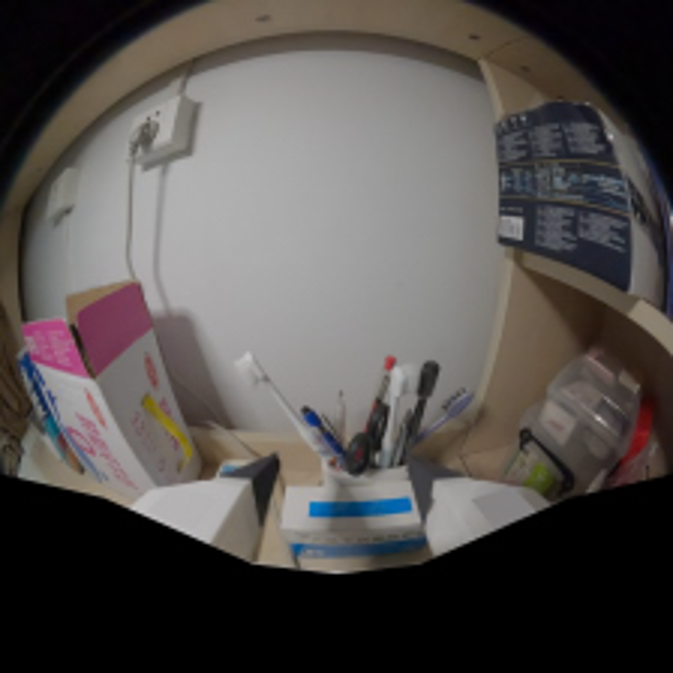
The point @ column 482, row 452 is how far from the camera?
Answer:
The point @ column 482, row 452 sits about 13.6 inches away.
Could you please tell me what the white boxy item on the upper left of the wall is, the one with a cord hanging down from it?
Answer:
It is an electrical socket with a plug in it.
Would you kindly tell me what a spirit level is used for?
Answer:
A spirit level is used to check whether a surface is perfectly horizontal or vertical.
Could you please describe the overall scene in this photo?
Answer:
The photo shows a light wooden desk nook with a plain pale wall behind it, seen through a wide, rounded lens. Pens and toothbrushes stand in a holder near the center, with an open carton on the left and a clear plastic container on the right. A socket with a plug in it is mounted on the wall, and a dark printed package sits on a shelf at the upper right.
